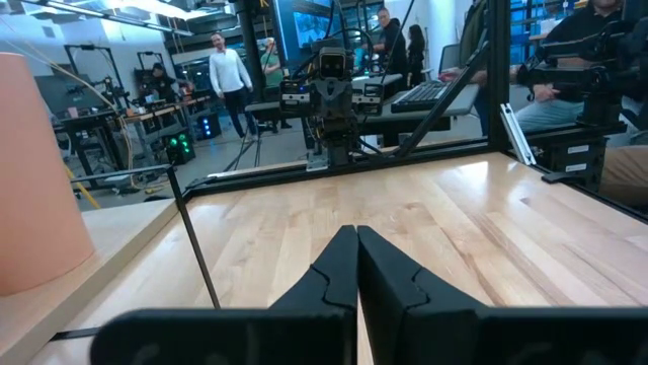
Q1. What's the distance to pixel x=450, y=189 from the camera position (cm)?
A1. 59.2 cm.

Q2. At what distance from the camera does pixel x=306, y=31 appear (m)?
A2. 1.197 m.

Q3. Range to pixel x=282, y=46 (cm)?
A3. 111.0 cm.

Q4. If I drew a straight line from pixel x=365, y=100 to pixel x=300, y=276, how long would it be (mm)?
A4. 342 mm.

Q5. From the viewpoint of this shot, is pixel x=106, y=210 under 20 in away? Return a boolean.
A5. True

